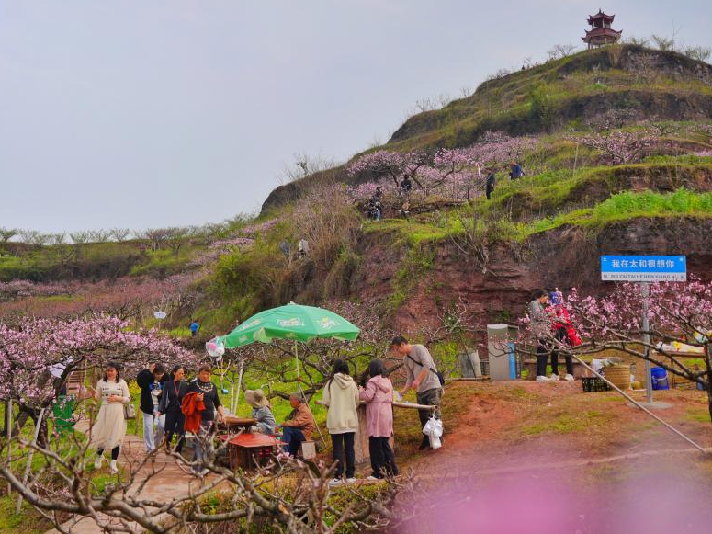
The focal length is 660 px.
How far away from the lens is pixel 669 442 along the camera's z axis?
748cm

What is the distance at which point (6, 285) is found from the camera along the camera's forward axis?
48338 mm

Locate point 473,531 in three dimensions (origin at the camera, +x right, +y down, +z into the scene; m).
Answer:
(1.12, 2.54, 6.49)

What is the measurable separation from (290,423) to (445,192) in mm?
22257

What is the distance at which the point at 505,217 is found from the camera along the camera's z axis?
21.6 metres

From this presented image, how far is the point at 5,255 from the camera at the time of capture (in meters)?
60.1

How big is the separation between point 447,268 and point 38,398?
12.3 metres

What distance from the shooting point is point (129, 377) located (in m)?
18.4

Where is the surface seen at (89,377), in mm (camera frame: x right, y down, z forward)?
(-8529, 3533, 20762)

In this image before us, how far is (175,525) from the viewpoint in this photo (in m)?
3.69

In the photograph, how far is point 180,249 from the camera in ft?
186

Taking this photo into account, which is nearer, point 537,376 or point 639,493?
point 639,493

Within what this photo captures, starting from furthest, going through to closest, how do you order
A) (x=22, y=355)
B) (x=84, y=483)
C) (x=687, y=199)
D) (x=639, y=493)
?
(x=687, y=199)
(x=22, y=355)
(x=639, y=493)
(x=84, y=483)

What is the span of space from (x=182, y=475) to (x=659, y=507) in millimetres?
5967

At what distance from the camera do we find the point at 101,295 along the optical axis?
4257cm

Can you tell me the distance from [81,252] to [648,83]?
47801 millimetres

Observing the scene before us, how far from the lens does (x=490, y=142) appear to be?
41.9m

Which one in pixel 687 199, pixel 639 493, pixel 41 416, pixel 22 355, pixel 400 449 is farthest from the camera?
pixel 687 199

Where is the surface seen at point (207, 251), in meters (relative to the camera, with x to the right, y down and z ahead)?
(-9.74, -1.02, 42.73)

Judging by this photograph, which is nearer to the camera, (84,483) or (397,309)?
(84,483)

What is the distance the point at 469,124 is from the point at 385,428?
1709 inches

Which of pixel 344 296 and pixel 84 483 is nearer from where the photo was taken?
pixel 84 483

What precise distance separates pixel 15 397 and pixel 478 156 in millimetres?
31611
